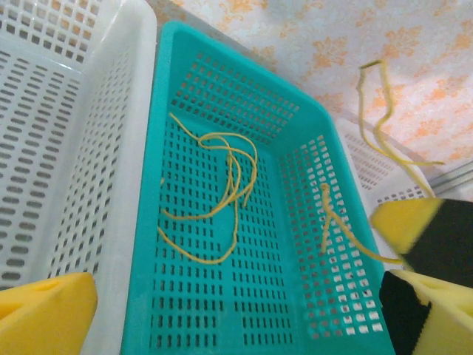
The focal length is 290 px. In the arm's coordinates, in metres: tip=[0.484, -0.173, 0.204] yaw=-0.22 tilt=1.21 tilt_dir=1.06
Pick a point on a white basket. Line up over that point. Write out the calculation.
White basket: pixel (77, 58)
Where the gripper would land: (140, 327)
Gap right in the image ≈ -0.096 m
Gap up in the image ≈ 0.265 m
Image right, in the arm's axes = (cos(yaw), sin(yaw)) = (cos(-0.22), sin(-0.22)) = (0.976, -0.218)
Image up, in the arm's axes = (-sin(yaw), cos(yaw)) = (0.218, 0.976)
Move = gap right × image right + gap up × image up = -0.096 × (0.976, -0.218) + 0.265 × (0.218, 0.976) = (-0.036, 0.280) m
Goal = tip + move = (0.484, -0.173) + (-0.036, 0.280) = (0.448, 0.107) m
Distance to move = √((-0.036)² + 0.280²) = 0.282 m
Lined up before the move (within 0.02 m)? 0.282 ≥ 0.02, so no
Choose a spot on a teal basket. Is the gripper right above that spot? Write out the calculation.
Teal basket: pixel (281, 297)
Where the gripper would land: (140, 327)
Gap right in the image ≈ 0.197 m
Gap up in the image ≈ 0.069 m
Image right, in the arm's axes = (cos(yaw), sin(yaw)) = (cos(-0.22), sin(-0.22)) = (0.976, -0.218)
Image up, in the arm's axes = (-sin(yaw), cos(yaw)) = (0.218, 0.976)
Move = gap right × image right + gap up × image up = 0.197 × (0.976, -0.218) + 0.069 × (0.218, 0.976) = (0.207, 0.024) m
Goal = tip + move = (0.484, -0.173) + (0.207, 0.024) = (0.691, -0.149) m
Distance to move = √(0.207² + 0.024²) = 0.208 m
Lined up (within 0.02 m)? 0.208 ≥ 0.02, so no
